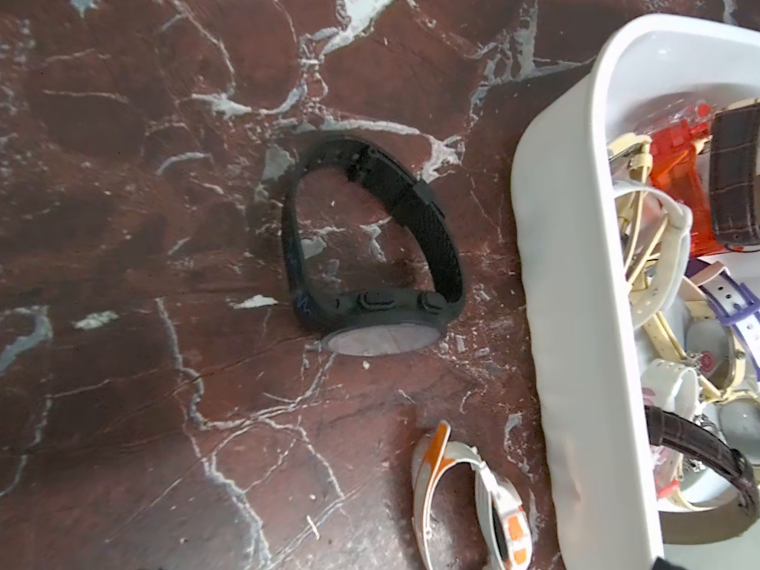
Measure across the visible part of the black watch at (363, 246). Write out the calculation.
Actual size: about 6.2 cm
Endpoints: (285, 261), (448, 230)
Size in pixels = sqrt((448 - 285)^2 + (261 - 230)^2) = 166 px
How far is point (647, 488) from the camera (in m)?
0.168
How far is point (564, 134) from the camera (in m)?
0.185
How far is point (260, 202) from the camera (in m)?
0.183
